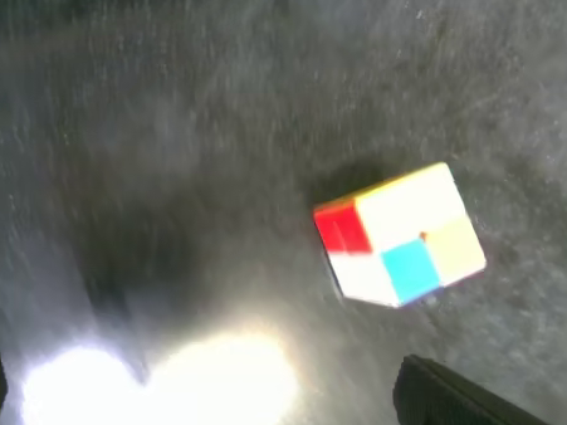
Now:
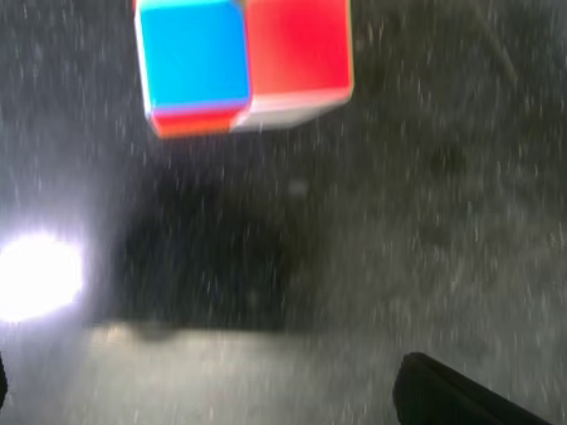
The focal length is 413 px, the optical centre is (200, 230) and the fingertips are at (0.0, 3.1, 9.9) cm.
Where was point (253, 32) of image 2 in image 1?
[432, 251]
